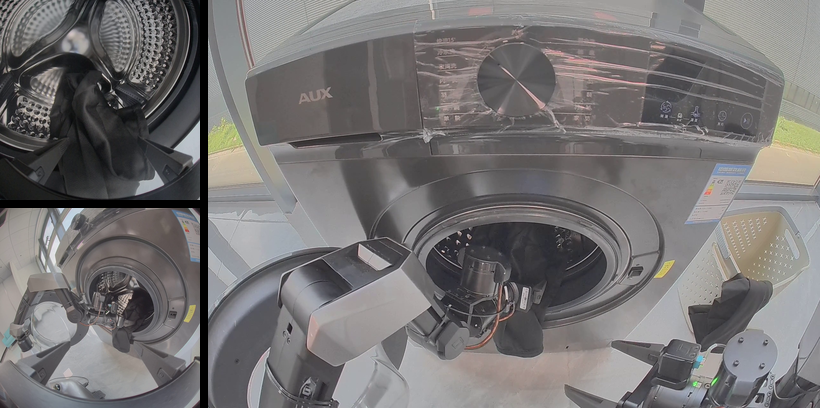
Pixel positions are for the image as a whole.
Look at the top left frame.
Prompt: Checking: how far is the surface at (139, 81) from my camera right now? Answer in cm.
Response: Around 27.4 centimetres

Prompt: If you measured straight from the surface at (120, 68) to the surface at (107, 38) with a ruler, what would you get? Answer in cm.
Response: Around 14.2 centimetres

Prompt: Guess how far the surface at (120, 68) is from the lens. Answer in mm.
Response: Around 304 millimetres

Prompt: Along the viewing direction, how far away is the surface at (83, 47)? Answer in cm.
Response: Around 18.6 centimetres

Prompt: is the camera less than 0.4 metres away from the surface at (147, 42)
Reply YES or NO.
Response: YES

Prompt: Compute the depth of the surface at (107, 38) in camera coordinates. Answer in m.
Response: Around 0.198 metres

